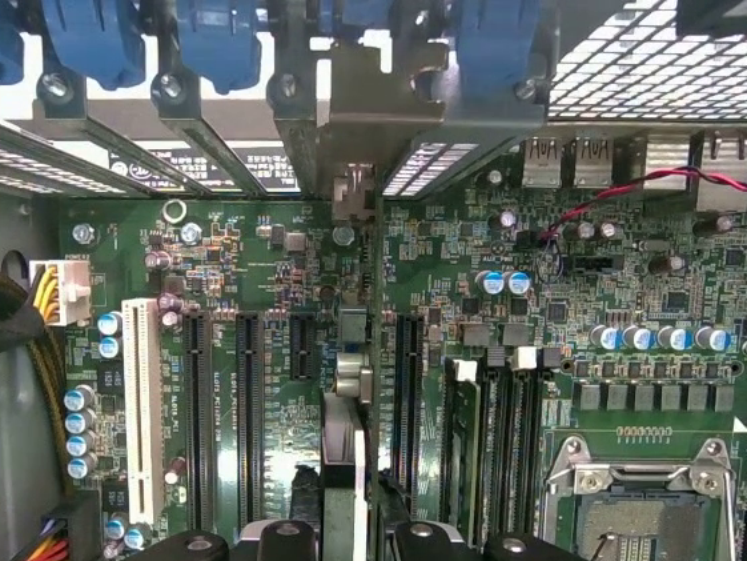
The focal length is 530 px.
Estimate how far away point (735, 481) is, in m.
0.207
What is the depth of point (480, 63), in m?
0.081
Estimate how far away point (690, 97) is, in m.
0.135
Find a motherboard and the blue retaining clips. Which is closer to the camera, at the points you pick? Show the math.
Motherboard: pixel (294, 287), depth ≈ 20.2 cm
Blue retaining clips: pixel (216, 48), depth ≈ 7.9 cm
Comparison: 7.9 < 20.2
Answer: blue retaining clips
